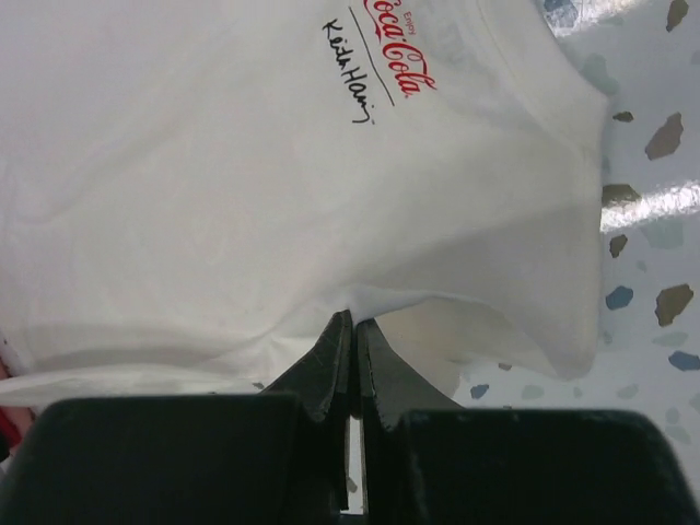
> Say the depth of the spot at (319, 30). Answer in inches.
9.9
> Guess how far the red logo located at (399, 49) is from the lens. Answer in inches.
9.3
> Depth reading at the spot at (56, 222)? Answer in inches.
16.0
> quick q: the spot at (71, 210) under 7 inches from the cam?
No
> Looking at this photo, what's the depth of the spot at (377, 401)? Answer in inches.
2.9
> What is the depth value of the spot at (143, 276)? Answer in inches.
15.2
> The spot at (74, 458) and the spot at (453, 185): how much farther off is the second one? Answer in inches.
8.8
